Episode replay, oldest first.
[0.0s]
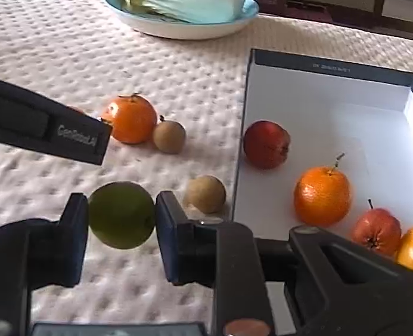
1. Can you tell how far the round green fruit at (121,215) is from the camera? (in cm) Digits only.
12.8
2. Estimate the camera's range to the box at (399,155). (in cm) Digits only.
35.3
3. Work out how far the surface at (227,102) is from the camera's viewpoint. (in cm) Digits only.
40.0
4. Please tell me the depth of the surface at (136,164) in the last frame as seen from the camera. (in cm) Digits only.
31.3
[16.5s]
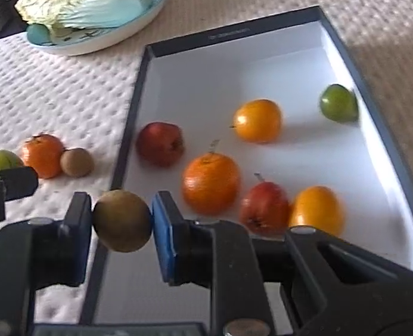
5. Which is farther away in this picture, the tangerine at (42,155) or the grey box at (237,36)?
grey box
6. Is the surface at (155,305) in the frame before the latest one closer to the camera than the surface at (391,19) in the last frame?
Yes.
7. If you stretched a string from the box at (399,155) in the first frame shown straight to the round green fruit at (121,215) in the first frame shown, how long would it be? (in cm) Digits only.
29.5
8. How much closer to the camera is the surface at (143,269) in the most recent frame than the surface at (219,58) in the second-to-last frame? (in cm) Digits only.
21.3
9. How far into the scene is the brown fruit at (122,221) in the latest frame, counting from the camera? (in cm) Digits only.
12.8
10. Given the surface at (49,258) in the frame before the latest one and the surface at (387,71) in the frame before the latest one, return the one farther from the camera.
surface at (387,71) in the frame before the latest one
